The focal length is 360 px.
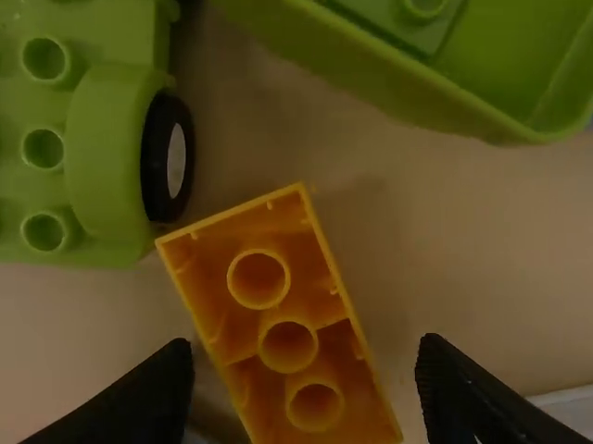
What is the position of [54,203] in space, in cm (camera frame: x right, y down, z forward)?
(-5.0, -0.4, 7.2)

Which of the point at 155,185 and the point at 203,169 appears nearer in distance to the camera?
the point at 155,185

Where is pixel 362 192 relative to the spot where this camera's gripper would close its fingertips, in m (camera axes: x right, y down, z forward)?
(0.015, -0.043, 0.003)

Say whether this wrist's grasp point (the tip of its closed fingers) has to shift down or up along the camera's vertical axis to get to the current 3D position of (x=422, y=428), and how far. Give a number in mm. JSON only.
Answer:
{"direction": "down", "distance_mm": 28}

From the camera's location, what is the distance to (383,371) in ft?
0.35

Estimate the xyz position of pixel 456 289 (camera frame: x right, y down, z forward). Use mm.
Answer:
(44, 19, 104)

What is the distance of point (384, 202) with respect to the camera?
0.10 meters

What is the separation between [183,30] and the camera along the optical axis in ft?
0.29

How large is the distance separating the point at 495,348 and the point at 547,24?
8.6 cm

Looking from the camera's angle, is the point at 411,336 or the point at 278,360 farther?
the point at 411,336

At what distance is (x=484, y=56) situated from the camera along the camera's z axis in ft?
0.23

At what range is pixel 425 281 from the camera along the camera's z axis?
0.10 metres

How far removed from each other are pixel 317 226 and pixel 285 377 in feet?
0.12

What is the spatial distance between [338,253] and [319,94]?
0.139ft

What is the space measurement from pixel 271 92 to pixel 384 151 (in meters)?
0.03

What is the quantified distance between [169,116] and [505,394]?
0.08m

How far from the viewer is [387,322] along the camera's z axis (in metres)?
0.10

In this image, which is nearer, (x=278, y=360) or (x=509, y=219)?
(x=278, y=360)

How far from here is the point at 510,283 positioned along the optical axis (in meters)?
0.10

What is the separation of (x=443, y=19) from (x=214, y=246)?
68 mm

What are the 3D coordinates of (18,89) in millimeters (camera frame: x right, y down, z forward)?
(-55, -26, 69)

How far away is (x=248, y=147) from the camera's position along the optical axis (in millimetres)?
94

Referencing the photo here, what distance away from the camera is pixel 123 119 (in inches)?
2.55

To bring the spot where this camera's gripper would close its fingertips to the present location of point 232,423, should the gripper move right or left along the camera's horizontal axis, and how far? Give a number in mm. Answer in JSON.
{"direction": "left", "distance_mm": 22}

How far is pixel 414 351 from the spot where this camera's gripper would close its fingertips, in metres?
0.03
